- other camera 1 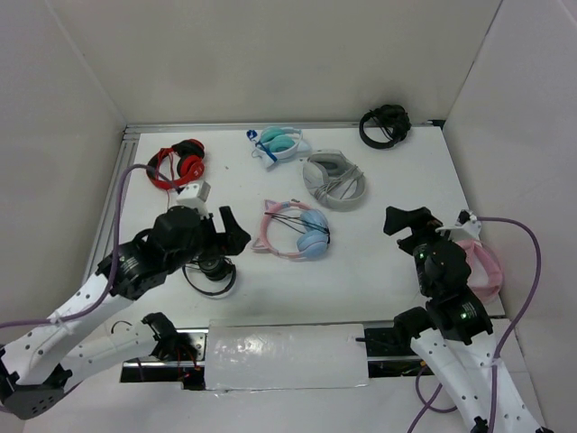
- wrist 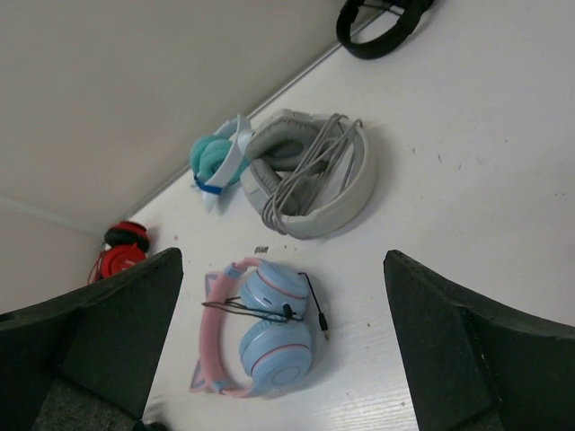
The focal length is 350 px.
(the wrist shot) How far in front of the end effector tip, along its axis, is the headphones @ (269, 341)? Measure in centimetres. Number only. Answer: 5.2
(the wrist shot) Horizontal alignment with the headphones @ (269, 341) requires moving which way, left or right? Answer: left
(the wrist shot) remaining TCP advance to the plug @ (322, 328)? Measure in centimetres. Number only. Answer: 8.0
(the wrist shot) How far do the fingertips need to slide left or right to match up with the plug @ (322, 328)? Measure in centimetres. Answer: right 3.6
